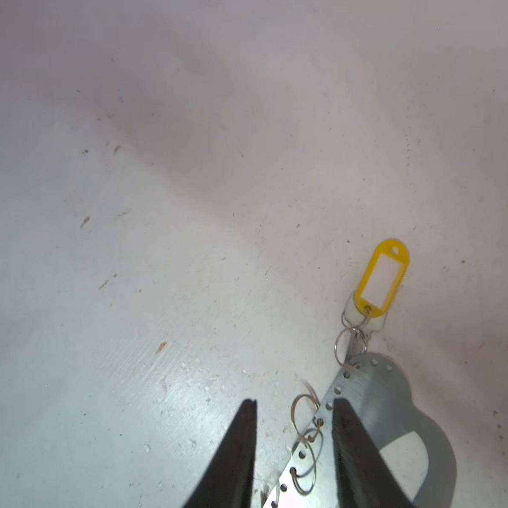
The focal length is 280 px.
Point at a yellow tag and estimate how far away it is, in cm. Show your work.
Pixel: (375, 291)
Endpoints: (364, 315), (400, 241)
Span in the image = sqrt((400 - 364)^2 + (315 - 241)^2) = 82 px
True span: about 5.0 cm
Depth = focal length * true span / span in the image = 280 * 5.0 / 82 = 17.1 cm
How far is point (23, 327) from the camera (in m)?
0.23
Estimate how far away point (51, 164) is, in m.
0.26
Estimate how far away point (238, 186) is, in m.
0.22
